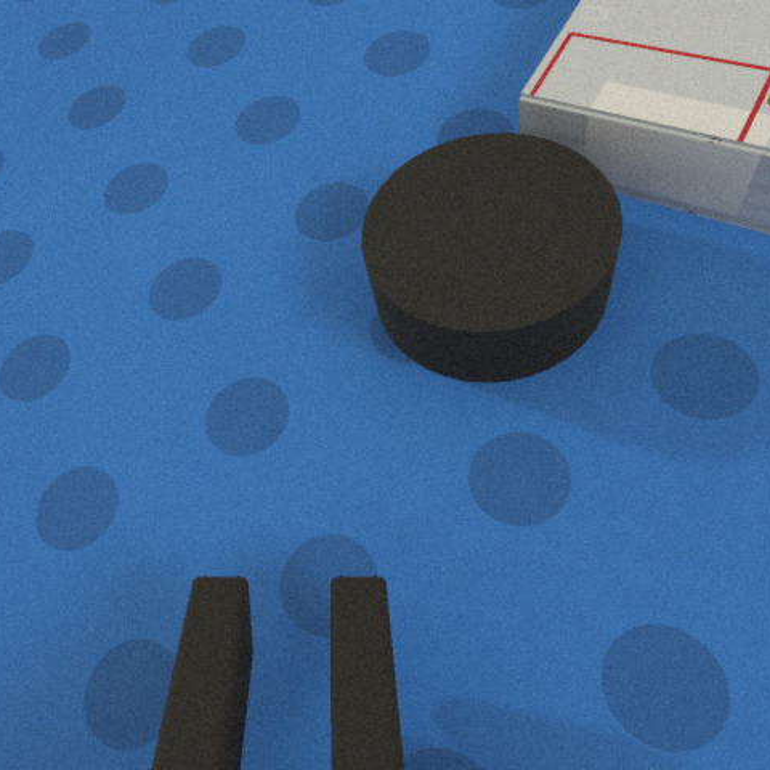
required gripper move to reach the cylinder ... 1.5 inches to the right, 1.8 inches up and 2.0 inches forward
the point at (751, 233) approach depth from the fingertips ... 2.6 inches
the point at (746, 430) depth from viewpoint ... 5.3 inches
